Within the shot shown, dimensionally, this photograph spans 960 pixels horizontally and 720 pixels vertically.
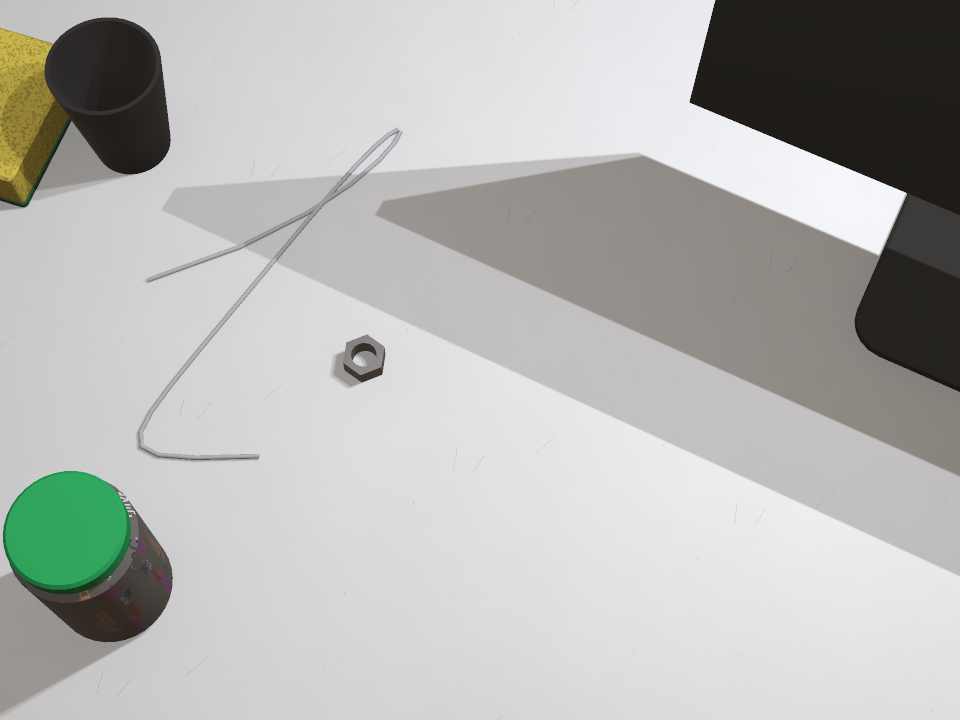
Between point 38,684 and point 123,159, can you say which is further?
point 123,159

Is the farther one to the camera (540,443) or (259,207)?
(259,207)

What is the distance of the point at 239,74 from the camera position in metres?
1.078

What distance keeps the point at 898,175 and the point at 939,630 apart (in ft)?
0.951

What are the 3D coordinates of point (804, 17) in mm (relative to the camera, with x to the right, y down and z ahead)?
(189, -200, 860)

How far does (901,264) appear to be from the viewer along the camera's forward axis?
1.011 metres

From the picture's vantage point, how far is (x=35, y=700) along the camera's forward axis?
90.3 centimetres

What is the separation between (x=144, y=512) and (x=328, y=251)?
0.218 meters

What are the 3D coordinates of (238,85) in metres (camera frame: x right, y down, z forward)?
(-0.176, -0.200, 1.074)

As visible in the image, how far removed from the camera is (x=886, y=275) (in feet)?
3.308

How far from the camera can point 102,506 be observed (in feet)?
2.676

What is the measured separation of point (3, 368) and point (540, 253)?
0.371 meters

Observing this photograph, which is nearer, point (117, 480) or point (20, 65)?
point (117, 480)

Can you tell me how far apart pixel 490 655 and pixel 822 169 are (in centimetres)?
42.0

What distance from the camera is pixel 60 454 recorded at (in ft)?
3.163

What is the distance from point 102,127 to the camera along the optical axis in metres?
0.970

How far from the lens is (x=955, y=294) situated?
3.291ft
